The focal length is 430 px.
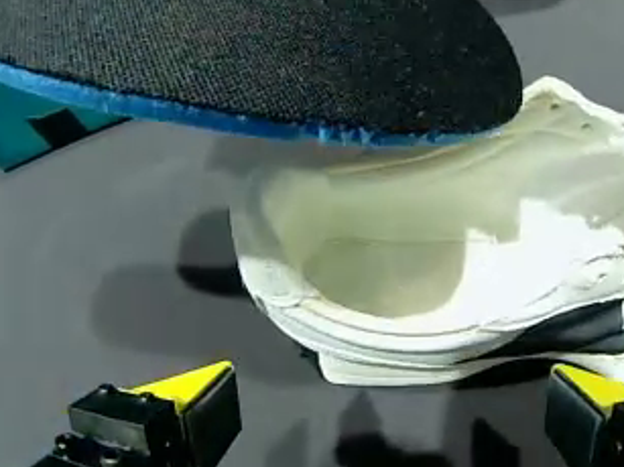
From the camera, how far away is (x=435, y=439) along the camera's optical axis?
7.52 inches

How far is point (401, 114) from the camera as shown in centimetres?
8.0

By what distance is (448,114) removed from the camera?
8.5 centimetres

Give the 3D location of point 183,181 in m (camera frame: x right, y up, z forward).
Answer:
(-0.100, 0.038, 0.320)

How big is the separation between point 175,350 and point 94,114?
25.0 centimetres

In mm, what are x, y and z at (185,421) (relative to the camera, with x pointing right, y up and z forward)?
(-28, -38, 81)

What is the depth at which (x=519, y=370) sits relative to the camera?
192mm

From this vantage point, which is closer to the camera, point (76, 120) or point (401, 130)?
point (401, 130)

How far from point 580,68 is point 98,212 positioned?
0.404 metres

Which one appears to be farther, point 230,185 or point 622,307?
point 230,185

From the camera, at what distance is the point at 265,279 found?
0.146 m

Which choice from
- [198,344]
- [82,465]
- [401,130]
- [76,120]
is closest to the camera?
[82,465]

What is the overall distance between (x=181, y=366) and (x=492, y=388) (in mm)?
182

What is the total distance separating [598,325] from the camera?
12.7cm

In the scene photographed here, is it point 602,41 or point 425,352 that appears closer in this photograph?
point 425,352

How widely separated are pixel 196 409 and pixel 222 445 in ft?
0.063

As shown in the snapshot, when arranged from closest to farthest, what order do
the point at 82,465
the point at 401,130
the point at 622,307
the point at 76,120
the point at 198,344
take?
the point at 82,465 → the point at 401,130 → the point at 622,307 → the point at 198,344 → the point at 76,120

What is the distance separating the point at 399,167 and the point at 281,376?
136 mm

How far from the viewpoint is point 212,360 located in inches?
9.80

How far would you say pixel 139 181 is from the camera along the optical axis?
0.338 metres

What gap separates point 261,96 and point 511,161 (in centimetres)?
12.0

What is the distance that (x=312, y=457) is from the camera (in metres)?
0.206

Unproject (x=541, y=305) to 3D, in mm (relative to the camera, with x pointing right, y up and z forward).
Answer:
(66, -22, 111)
